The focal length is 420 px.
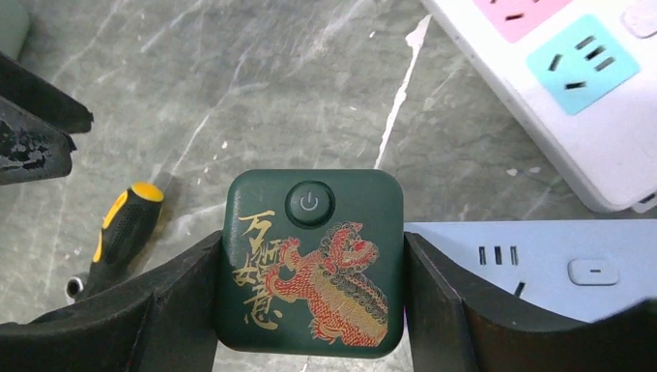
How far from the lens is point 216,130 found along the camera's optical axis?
277 mm

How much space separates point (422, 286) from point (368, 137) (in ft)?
0.462

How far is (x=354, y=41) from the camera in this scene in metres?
0.248

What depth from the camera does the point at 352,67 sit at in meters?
0.248

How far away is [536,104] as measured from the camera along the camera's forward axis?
18.5cm

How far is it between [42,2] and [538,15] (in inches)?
14.55

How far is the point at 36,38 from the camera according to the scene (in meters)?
0.342

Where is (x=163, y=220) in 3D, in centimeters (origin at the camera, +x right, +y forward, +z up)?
(-11.2, 28.7, -2.4)

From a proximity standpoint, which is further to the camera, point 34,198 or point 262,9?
point 34,198

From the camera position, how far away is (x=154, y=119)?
295 millimetres

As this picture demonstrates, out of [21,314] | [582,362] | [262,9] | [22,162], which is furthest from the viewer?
[21,314]

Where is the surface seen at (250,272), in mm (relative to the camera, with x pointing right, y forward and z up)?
(-23, 125, -26)

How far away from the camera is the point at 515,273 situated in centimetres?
16.9

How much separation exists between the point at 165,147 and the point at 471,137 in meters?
0.201

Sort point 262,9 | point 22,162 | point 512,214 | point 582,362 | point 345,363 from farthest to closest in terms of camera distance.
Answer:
point 262,9
point 345,363
point 512,214
point 22,162
point 582,362

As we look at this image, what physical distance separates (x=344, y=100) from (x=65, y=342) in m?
0.209

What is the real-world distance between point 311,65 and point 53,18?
0.233 meters

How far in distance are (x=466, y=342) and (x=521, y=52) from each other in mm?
156

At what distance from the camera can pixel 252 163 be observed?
0.873 feet

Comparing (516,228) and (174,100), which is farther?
(174,100)

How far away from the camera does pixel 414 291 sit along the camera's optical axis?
0.397 ft

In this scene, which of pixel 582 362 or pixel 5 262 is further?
pixel 5 262

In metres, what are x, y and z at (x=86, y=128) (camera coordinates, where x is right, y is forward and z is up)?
(-0.119, 0.207, 0.028)
